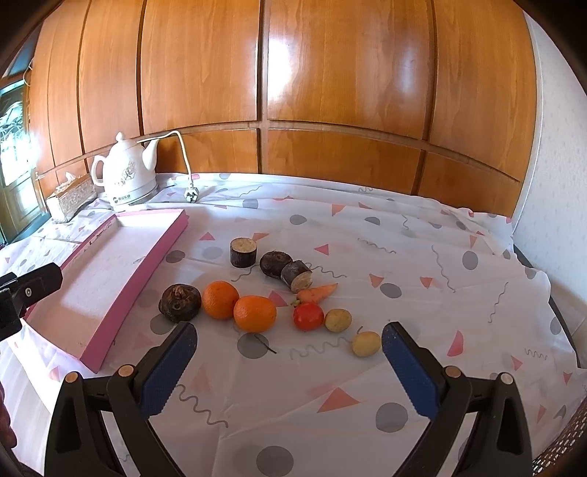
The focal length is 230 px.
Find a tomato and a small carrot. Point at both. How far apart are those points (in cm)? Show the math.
Tomato: at (308, 315), depth ≈ 21.3 cm
Small carrot: at (310, 295), depth ≈ 23.7 cm
Gap across the image ≈ 1.6 cm
Depth gap = 23.7 - 21.3 = 2.4 cm
Straight-line distance = √(gap across the image² + depth gap²) = √(1.6² + 2.4²) = 2.9 cm
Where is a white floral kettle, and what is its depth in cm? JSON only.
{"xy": [127, 181], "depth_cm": 41.7}
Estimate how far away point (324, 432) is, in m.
0.13
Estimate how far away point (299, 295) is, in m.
0.24
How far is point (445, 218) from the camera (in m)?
0.43
